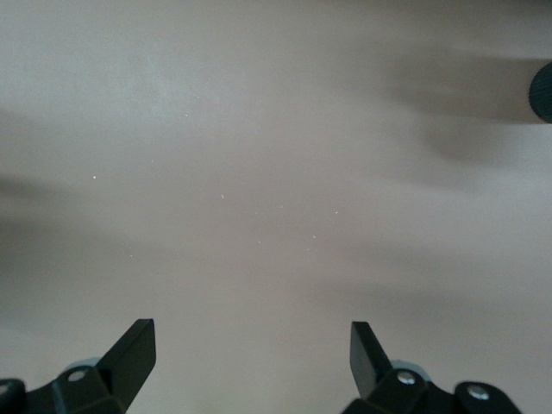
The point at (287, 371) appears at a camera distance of 60.8 cm.
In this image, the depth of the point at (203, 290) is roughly 58.9 cm.
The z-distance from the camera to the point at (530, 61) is 50.4 cm.
